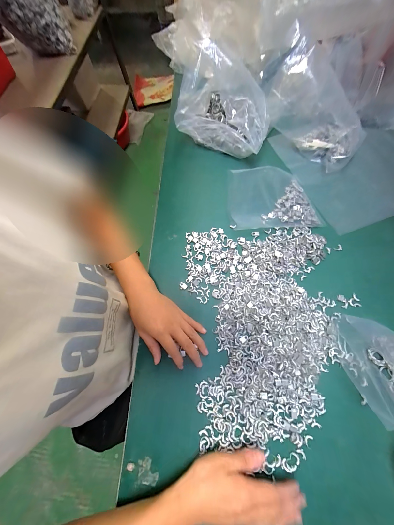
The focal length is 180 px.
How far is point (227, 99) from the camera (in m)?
0.345
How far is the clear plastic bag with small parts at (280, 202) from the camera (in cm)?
38.3
